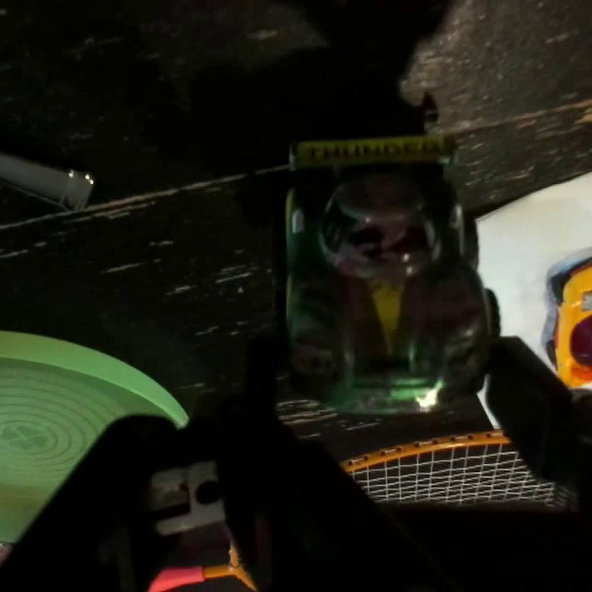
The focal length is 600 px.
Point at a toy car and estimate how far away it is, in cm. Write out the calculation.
Location: (390, 311)
Endpoints: (381, 139), (396, 412)
Size in pixels = √((396 − 381)² + (412 − 139)²) = 273 px
Actual size ≈ 7.4 cm
Depth = focal length × actual size ÷ size in pixels = 600 × 7.4 ÷ 273 = 16.3 cm
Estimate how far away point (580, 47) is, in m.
0.176
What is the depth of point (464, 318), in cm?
15.2
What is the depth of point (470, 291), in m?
0.153
